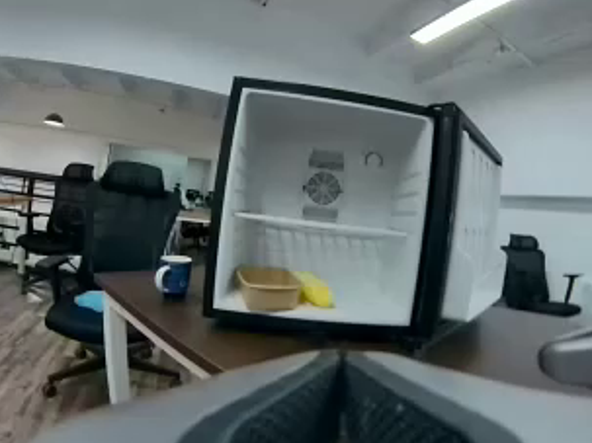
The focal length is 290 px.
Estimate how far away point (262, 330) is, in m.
0.551
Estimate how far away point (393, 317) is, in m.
0.574
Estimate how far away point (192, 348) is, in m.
0.442
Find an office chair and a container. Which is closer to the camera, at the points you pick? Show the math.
Office chair: pixel (126, 248), depth ≈ 135.7 cm
Container: pixel (270, 289), depth ≈ 52.1 cm
Depths: 52.1 < 135.7
Closer to the camera: container
